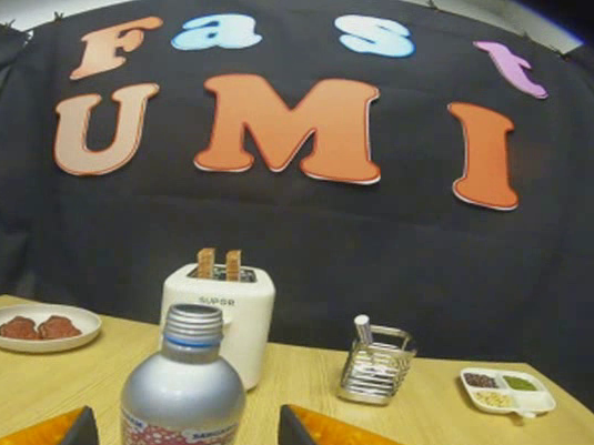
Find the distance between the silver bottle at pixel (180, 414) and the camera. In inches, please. 5.8 inches
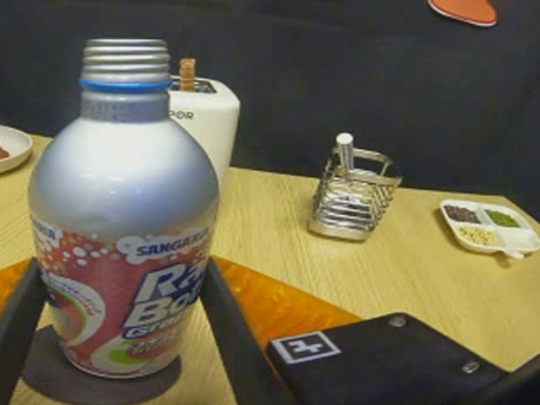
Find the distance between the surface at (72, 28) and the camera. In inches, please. 22.6 inches
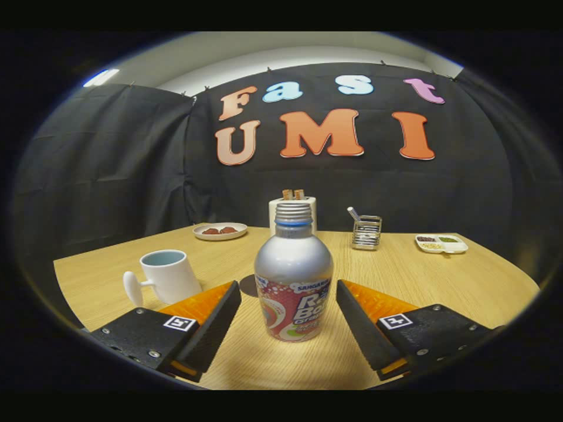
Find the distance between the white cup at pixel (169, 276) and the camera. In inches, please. 8.4 inches
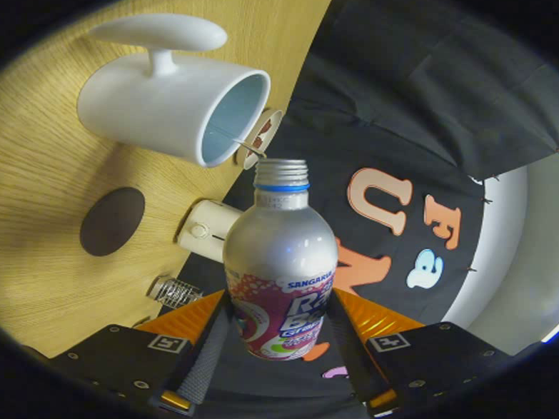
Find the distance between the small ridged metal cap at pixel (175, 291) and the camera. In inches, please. 17.7 inches
